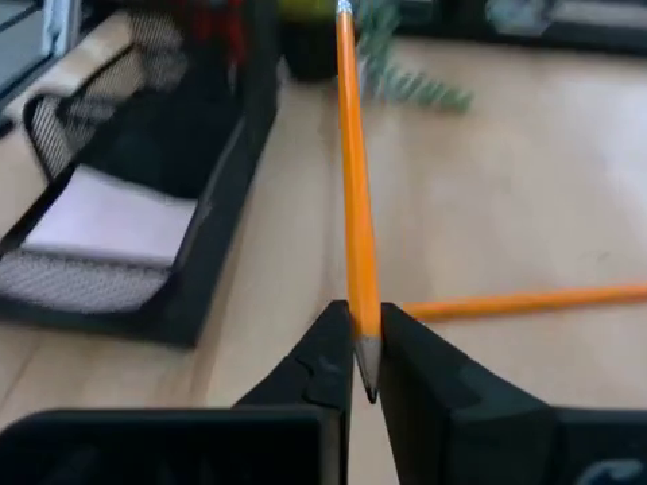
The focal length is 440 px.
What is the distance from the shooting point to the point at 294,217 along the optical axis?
0.786 feet

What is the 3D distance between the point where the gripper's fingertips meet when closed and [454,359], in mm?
39

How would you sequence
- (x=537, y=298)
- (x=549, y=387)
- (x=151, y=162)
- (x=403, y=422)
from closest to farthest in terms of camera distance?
1. (x=403, y=422)
2. (x=549, y=387)
3. (x=537, y=298)
4. (x=151, y=162)

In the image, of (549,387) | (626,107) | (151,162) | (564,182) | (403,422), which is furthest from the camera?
(626,107)

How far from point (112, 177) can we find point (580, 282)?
253 millimetres

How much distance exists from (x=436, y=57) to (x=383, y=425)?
0.37 m

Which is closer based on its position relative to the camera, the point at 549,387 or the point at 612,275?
the point at 549,387

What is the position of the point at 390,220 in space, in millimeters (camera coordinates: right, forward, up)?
(37, 244, 12)

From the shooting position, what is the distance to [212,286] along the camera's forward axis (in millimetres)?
193

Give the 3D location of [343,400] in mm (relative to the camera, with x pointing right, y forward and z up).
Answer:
(3, 61, -22)

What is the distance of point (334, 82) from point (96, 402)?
294mm

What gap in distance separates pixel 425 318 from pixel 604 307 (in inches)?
3.60

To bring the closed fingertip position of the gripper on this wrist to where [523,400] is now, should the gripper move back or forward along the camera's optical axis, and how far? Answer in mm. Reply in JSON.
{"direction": "back", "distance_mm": 50}

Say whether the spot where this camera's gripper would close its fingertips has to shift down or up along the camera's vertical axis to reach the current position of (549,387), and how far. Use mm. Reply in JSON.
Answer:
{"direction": "down", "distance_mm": 41}

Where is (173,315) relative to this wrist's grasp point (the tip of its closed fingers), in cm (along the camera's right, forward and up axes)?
(-6.8, 5.8, -0.9)

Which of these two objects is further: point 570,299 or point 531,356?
point 570,299

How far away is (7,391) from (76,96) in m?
0.14

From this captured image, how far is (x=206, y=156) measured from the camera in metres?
0.23

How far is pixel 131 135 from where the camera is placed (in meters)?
0.23

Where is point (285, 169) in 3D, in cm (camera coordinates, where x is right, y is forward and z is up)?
(-2.4, 27.0, 4.6)

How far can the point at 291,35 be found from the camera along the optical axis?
315 millimetres

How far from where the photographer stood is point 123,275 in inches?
5.94

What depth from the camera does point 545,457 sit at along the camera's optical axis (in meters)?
0.04

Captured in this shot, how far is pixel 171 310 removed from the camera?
16.5 cm

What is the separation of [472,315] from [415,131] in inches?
6.39

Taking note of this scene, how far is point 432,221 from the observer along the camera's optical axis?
0.811 feet

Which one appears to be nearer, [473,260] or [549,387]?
[549,387]
